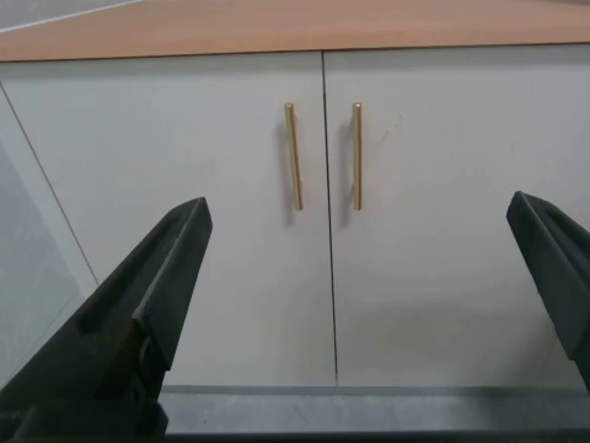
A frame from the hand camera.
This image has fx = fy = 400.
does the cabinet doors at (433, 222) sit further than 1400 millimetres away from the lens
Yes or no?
no
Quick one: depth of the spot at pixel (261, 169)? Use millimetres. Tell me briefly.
The camera sees the spot at pixel (261, 169) at a depth of 568 millimetres.
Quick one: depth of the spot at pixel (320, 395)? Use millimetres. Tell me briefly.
From the viewpoint of this photo, the spot at pixel (320, 395) is 926 millimetres away.
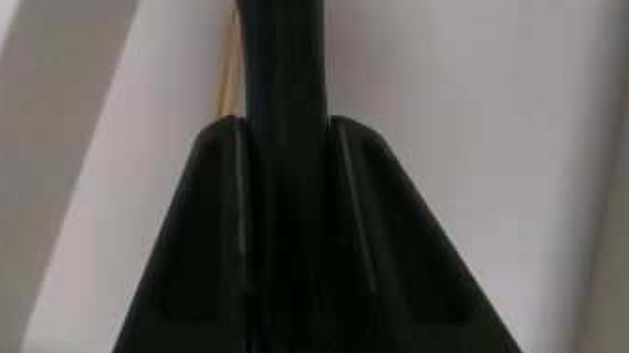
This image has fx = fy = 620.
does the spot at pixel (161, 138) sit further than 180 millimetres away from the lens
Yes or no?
yes
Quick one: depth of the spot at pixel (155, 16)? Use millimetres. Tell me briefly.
The camera sees the spot at pixel (155, 16) at a depth of 417 millimetres.
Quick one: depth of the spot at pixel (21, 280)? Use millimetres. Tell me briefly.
From the viewpoint of this photo, the spot at pixel (21, 280) is 357 millimetres away.
